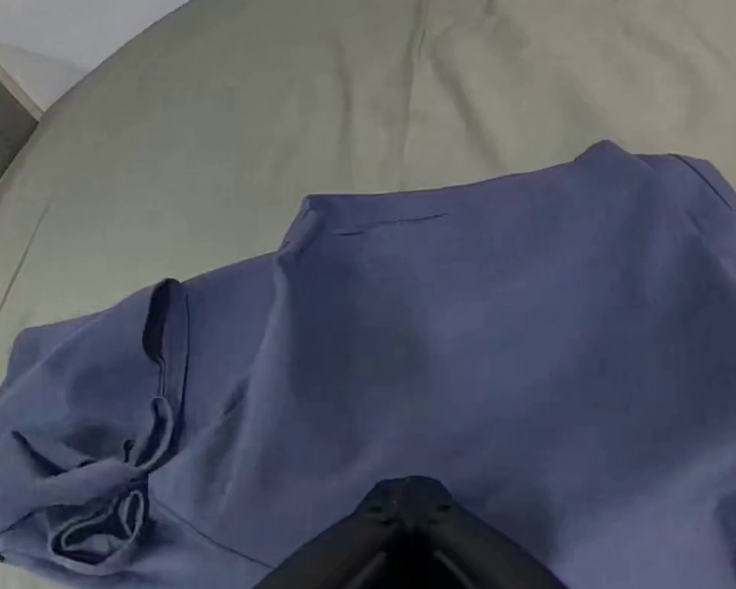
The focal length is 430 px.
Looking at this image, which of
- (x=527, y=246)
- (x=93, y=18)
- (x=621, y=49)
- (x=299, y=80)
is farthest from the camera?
(x=93, y=18)

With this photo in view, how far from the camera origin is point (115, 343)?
0.23m

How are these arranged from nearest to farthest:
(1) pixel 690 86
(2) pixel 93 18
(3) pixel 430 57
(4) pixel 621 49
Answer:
(1) pixel 690 86
(4) pixel 621 49
(3) pixel 430 57
(2) pixel 93 18

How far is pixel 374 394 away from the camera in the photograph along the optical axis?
16.9 centimetres

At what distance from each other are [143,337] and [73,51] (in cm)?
120.0

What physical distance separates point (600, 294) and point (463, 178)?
98 millimetres

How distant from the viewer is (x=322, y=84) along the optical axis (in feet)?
1.04

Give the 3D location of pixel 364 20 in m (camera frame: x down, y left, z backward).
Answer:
(-0.264, 0.008, -0.363)

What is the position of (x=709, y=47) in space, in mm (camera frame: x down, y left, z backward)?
(-175, -231, -201)

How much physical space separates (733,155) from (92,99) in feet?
3.07

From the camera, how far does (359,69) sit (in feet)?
1.02

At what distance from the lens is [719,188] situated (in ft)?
0.44

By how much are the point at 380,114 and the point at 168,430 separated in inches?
8.86

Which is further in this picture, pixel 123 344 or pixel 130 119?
pixel 130 119

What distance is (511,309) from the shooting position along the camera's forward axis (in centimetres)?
15.9

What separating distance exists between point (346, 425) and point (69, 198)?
469 millimetres

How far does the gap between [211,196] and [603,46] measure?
293 millimetres

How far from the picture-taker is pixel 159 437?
197 mm

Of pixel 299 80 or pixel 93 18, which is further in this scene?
pixel 93 18

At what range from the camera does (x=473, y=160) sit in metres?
0.22

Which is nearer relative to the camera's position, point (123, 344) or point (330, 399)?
point (330, 399)

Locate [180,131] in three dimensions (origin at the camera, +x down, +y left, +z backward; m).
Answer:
(-0.158, 0.185, -0.378)

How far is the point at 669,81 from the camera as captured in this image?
0.649 ft
